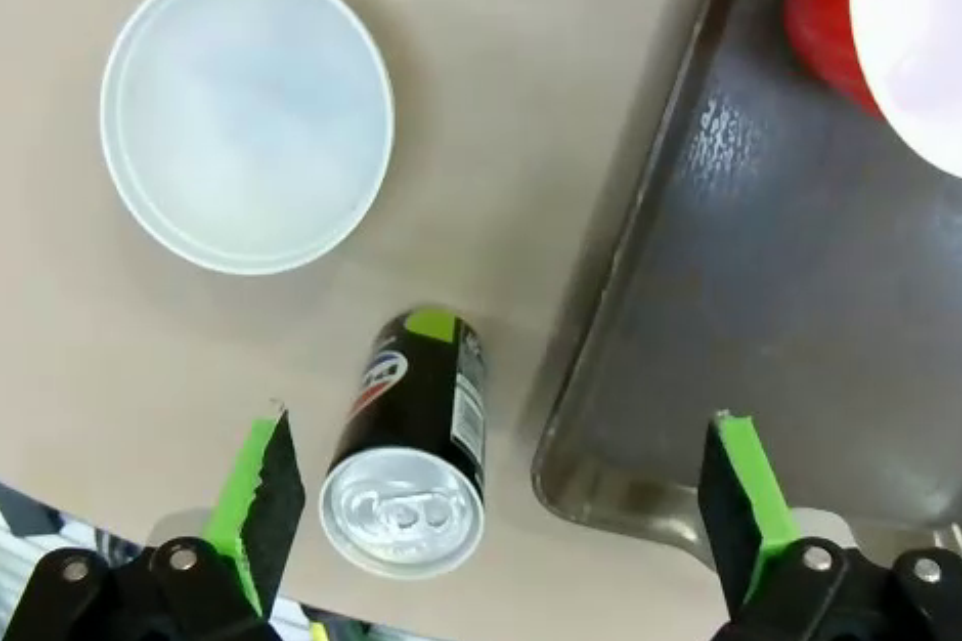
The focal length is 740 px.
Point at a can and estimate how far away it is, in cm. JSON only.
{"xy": [408, 447], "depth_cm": 21.3}
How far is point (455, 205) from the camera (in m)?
0.309
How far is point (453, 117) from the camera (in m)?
0.299
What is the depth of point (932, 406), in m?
0.326
